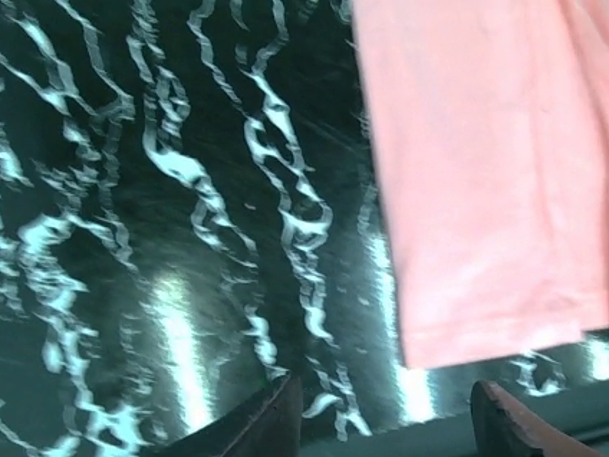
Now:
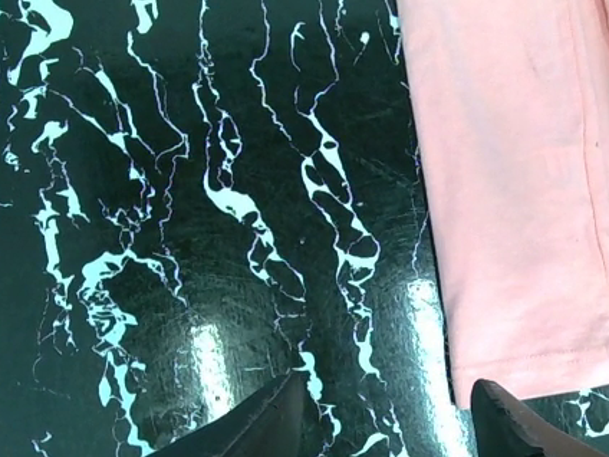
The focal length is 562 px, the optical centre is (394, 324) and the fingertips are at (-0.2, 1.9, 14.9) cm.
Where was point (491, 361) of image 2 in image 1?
[439, 325]
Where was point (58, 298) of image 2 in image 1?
[0, 264]
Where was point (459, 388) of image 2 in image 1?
[407, 350]
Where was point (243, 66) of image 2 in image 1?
[186, 23]
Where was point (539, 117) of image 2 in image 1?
[488, 80]
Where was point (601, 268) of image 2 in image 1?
[546, 234]
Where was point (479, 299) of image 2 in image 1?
[427, 265]
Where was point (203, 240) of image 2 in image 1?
[150, 205]
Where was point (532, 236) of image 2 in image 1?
[480, 202]
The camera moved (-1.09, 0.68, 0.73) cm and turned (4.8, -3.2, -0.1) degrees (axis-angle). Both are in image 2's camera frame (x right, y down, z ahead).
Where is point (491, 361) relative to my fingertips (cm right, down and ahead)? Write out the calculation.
Same point in image 1: (439, 325)
Lens distortion: small
Corrected for the turn = (439, 325) rotated by (-4.8, 3.2, 0.1) degrees = (471, 372)
Shift in x = 471 - 491 = -20 px
Pixels from centre = 471 - 394 = 77 px
Depth = (focal length * move right - pixels from centre * move ahead) / shift = (562 * (-1.09) - 77 * 0.73) / (-20) = (-612.58 - 56.21) / (-20) = -668.79 / (-20) = 33.4 cm
Right of the camera = (x - centre x) * depth / focal length = (491 - 394) * 33.4 / 562 = 5.8 cm
Down from the camera = (y - centre y) * depth / focal length = (361 - 324) * 33.4 / 562 = 2.2 cm
From the fingertips = (right, down, depth) - fingertips = (5.8, 2.2, 33.4) - (-0.2, 1.9, 14.9) = (6.0, 0.3, 18.5) cm
Between the fingers? no
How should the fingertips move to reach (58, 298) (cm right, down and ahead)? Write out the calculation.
Same point in image 1: (0, 264)
Lens distortion: small, but there's too little parallax to triangulate reliably
Estimated depth: about 30.4 cm
Right of the camera: about -18.4 cm
Down from the camera: about -1.4 cm
From the fingertips = (right, down, depth) - fingertips = (-18.4, -1.4, 30.4) - (-0.2, 1.9, 14.9) = (-18.2, -3.3, 15.5) cm
Between the fingers? no
